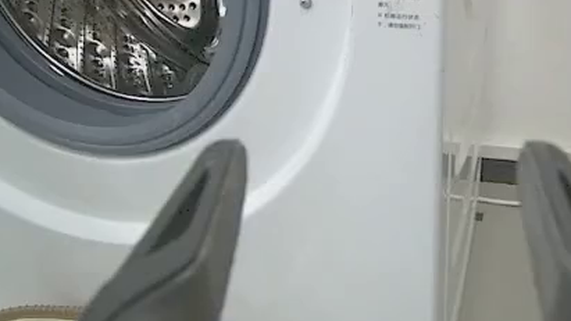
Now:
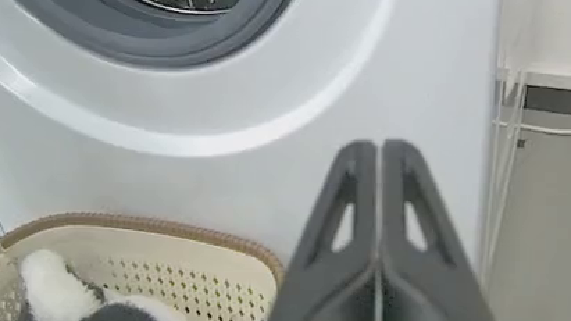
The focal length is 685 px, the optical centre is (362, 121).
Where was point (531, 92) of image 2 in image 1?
[486, 165]
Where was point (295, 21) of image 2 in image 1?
[248, 107]
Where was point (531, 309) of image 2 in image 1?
out of view
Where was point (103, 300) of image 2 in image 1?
out of view
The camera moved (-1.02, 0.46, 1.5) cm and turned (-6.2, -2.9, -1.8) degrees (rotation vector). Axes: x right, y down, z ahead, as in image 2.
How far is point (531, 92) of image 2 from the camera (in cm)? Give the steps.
In image 1: (486, 165)
Lens distortion: small
With the camera's turn undone = (486, 165) rotated by (6.2, 2.9, 1.8) degrees = (522, 95)
Disparity in x = 522 − 531 = -9 px, too small to triangulate
Depth by eye ≈ 105.9 cm
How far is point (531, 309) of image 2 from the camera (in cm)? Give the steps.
In image 1: out of view, so can't triangulate
Depth by eye ≈ 74.8 cm
